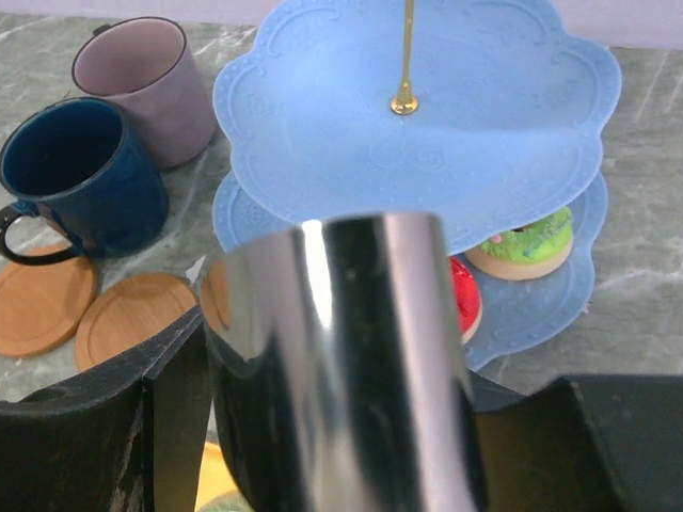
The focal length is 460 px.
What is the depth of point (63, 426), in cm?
4.7
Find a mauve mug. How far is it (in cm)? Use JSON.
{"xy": [134, 69], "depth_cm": 38.2}
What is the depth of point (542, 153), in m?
0.221
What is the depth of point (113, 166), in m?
0.292
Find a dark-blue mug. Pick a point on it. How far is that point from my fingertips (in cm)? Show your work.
Where the fingertips would meet: at (293, 312), depth ≈ 14.9 cm
Dark-blue mug: at (52, 148), depth ≈ 33.8 cm
Ahead = object depth - fingertip depth = 33.8 - 14.9 = 18.9 cm
Right of the fingertips ≈ -18.4 cm
Down from the fingertips ≈ -9.6 cm
Distance = sqrt(ahead^2 + right^2 + down^2) = sqrt(18.9^2 + (-18.4)^2 + (-9.6)^2) = 28.1 cm
